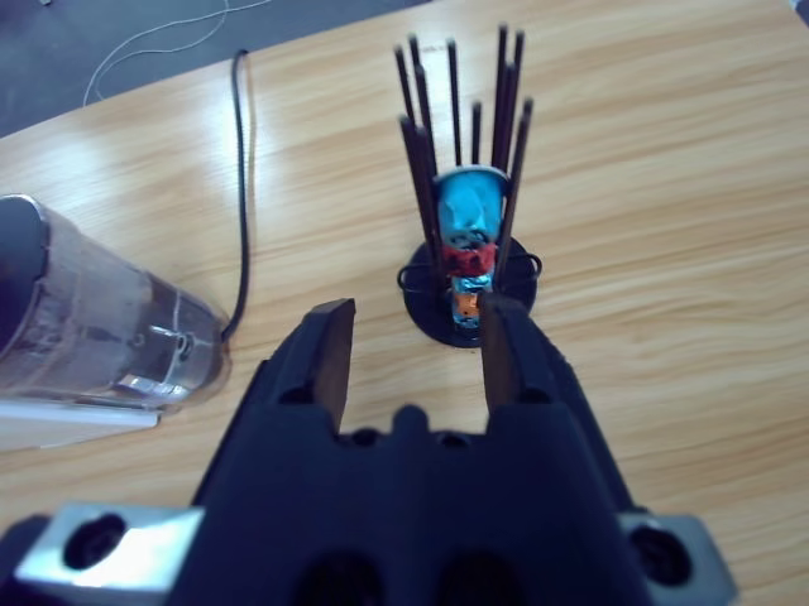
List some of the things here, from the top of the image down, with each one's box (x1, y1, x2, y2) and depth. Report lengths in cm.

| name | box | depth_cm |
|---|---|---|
| white cable | [82, 0, 273, 106] | 167.5 |
| black cable | [221, 49, 250, 342] | 33.4 |
| clear plastic container | [0, 196, 229, 412] | 19.6 |

